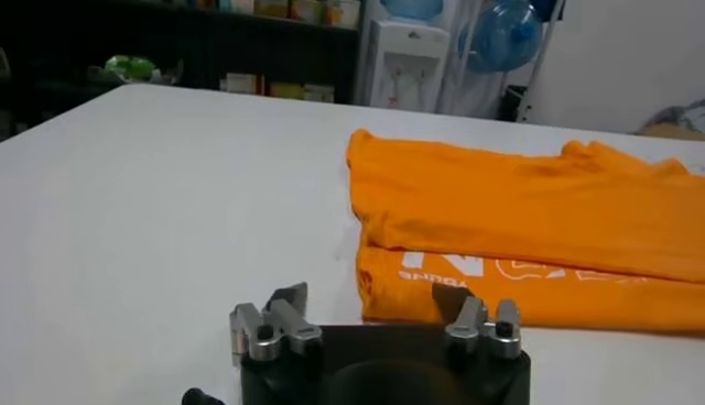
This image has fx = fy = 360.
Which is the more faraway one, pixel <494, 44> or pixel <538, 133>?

Pixel <494, 44>.

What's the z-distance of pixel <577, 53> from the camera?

Roughly 1.88 m.

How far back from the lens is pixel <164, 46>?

Roughly 1.72 m.

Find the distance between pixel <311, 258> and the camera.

Roughly 0.26 m.

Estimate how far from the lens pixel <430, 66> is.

Roughly 1.51 m.

